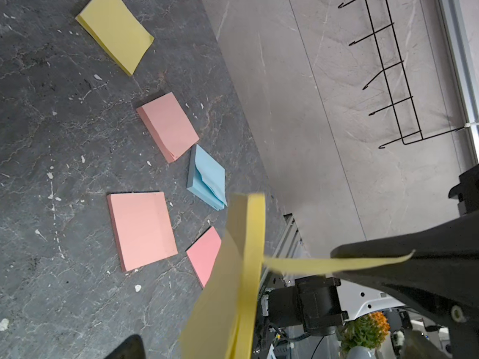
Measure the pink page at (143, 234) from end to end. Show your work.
True span ≈ 7.5 cm
Edges: (134, 193), (150, 263)
Apparent span = √((150 − 134)² + (263 − 193)²) = 72 px
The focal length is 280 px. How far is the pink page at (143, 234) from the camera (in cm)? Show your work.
Distance = focal length × true span ÷ apparent span = 280 × 7.5 ÷ 72 = 29.2 cm
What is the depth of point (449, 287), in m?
0.10
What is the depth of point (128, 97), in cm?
35.3
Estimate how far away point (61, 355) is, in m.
0.22
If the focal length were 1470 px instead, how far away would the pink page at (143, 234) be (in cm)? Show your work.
Distance = focal length × true span ÷ apparent span = 1470 × 7.5 ÷ 72 = 153.1 cm
